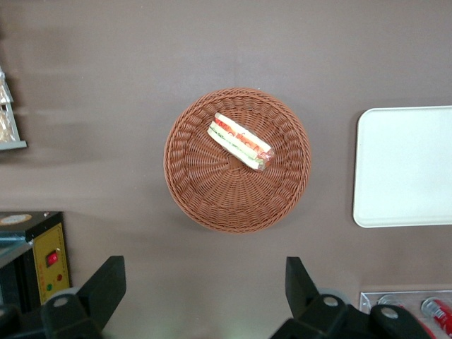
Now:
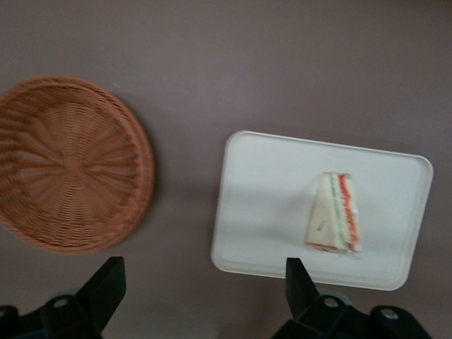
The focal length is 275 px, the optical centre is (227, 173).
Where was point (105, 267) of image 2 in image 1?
on the gripper
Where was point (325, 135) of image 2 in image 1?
[439, 100]
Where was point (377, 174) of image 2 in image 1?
out of view
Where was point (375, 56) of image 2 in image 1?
out of view
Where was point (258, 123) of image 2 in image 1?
[381, 100]
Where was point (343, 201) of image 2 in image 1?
out of view
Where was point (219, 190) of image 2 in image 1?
[354, 161]
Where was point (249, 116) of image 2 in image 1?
[373, 96]
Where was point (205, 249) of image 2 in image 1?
[345, 213]
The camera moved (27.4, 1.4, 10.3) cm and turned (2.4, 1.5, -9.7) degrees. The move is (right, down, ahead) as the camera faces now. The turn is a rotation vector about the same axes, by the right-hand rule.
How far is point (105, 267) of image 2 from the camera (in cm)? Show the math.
In image 1: it moves with the camera, so can't triangulate
Estimated depth ≈ 13.2 cm
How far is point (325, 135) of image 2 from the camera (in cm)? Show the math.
In image 1: (439, 100)
Lens distortion: small
Corrected for the turn = (439, 100) rotated by (-2.4, -1.5, 9.7) degrees = (434, 148)
Shift in x = 434 - 325 = 109 px
Pixels from centre = 434 - 227 = 207 px
Depth = (focal length × move right - pixels from centre × move ahead) / shift = (275 × 27.4 - 207 × 10.3) / 109 = (7535 - 2132.1) / 109 = 5402.9 / 109 = 49.6 cm
